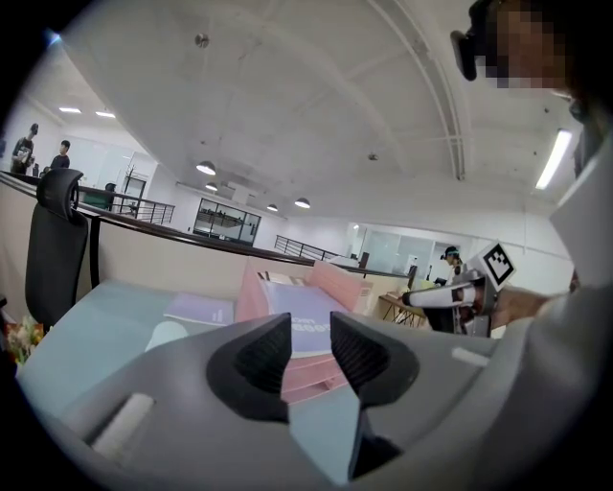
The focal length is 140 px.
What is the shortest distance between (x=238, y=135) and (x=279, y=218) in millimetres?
4105

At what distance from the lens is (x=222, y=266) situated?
0.61 metres

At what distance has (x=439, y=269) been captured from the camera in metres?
4.06

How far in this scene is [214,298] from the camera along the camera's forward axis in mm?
573

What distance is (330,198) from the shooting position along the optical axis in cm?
510.1

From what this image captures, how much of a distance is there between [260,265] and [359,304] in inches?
20.77

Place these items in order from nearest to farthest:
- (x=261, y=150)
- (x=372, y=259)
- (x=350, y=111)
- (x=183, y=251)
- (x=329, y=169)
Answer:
(x=183, y=251), (x=350, y=111), (x=261, y=150), (x=329, y=169), (x=372, y=259)

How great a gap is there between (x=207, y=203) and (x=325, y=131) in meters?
5.53

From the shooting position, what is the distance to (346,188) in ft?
15.17

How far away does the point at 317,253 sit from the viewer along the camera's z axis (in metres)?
5.54

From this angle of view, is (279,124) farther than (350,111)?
Yes

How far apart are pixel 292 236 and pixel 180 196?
5.25m

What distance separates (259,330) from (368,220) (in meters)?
4.38

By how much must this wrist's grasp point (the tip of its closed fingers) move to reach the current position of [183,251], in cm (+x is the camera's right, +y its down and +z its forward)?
(-53.7, -1.4, 39.0)

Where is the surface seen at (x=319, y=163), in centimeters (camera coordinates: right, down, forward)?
(34.5, -235.7, 396.2)

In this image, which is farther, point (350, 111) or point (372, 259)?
point (372, 259)

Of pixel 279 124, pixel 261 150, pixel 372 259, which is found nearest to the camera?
pixel 279 124

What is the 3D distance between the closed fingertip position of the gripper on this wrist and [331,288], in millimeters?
344

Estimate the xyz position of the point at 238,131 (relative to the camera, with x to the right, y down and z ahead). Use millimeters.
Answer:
(-1738, -2798, 2896)

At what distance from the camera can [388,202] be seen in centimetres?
359.0

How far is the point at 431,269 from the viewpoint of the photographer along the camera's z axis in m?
4.24

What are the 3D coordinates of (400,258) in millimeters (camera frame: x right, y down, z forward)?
(3342, 573, 4634)

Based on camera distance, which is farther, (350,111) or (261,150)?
(261,150)

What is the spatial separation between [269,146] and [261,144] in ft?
0.72

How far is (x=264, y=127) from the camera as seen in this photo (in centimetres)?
275.9

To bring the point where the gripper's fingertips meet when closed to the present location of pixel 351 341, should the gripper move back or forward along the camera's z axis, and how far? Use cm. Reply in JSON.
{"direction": "back", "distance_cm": 4.1}

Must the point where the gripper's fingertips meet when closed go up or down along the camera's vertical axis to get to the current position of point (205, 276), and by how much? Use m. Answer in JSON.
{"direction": "down", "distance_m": 0.102}
